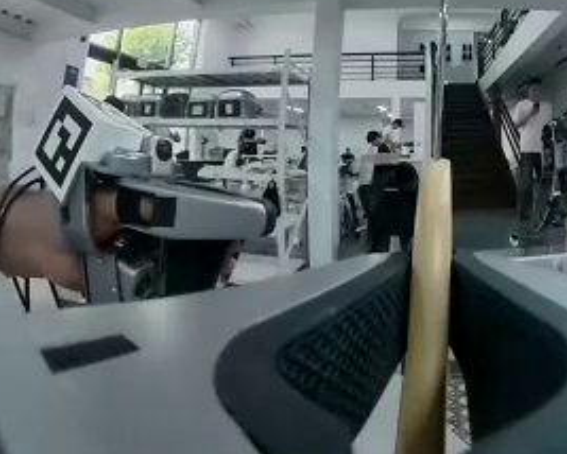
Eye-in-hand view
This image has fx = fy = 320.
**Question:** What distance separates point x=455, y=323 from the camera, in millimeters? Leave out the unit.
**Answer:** 102

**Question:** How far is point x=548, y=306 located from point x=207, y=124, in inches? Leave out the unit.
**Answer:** 112.4

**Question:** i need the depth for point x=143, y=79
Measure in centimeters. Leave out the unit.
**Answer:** 303.7

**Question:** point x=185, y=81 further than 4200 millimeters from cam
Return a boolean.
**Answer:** False

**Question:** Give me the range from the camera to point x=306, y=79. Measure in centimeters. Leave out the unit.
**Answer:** 265.5

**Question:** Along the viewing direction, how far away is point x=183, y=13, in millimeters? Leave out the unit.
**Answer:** 3309

